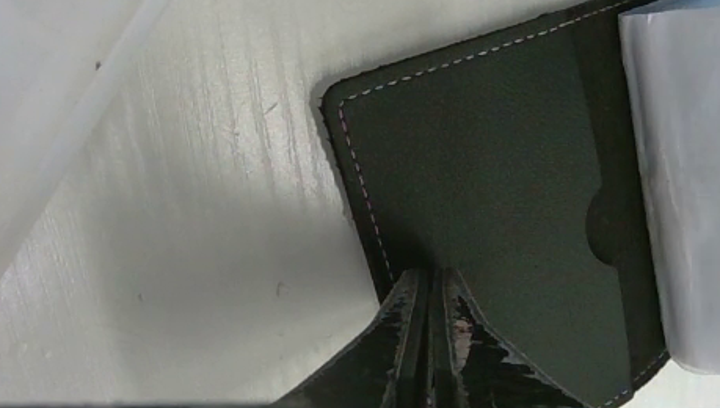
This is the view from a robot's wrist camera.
What's the range from the camera to point [18, 402] (m)? No need to be exact.
Answer:
0.13 m
Check whether the distance from the camera to point [640, 281] is below 0.33 m.
Answer:
yes
What's the z-distance of point [686, 198] from the camera (m)? No need to be exact.
Answer:
0.16 m
From the camera, how far is point [349, 196] (m)? No need to be exact.
Answer:
0.14 m
At what distance from the camera does point [505, 375] appear (m)? No need to be exact.
Answer:
0.08 m
distance point [505, 375] and point [579, 237]
In m, please. No need to be exact.
Answer:
0.09 m
From the camera, how far is point [579, 237] (m)? No need to be exact.
Answer:
0.16 m
What's the as-the-crow-flies distance from point [349, 196] to point [18, 402] (m)? No need to be exact.
Answer:
0.07 m
